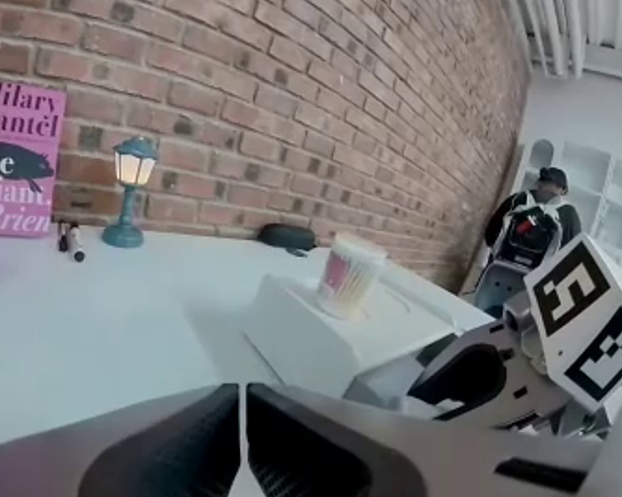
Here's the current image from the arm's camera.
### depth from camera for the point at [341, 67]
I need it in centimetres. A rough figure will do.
Close to 70 centimetres.

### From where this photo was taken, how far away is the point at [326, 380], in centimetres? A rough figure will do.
Somewhere near 23 centimetres.

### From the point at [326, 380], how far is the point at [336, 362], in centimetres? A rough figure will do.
Estimated: 2 centimetres.

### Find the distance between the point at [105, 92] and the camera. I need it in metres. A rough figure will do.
0.36 metres, roughly.

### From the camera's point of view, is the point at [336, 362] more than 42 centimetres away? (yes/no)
no

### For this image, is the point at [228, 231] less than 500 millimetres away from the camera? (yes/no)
no

